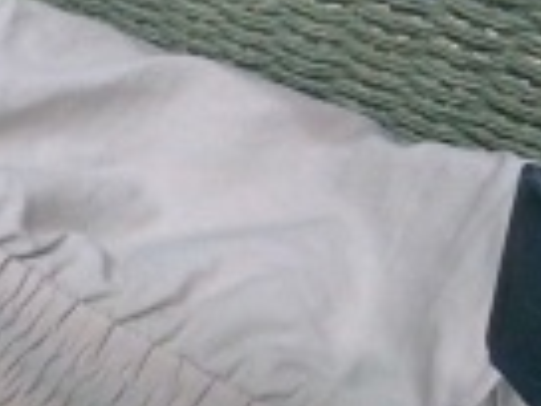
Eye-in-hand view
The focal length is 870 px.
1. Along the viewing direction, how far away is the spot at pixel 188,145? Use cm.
Roughly 31.8 centimeters.
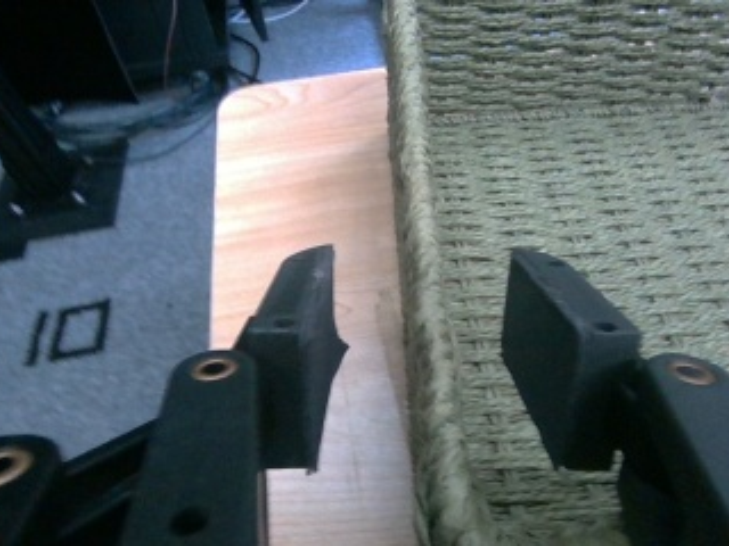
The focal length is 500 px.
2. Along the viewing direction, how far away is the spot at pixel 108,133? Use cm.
Roughly 124.2 centimeters.
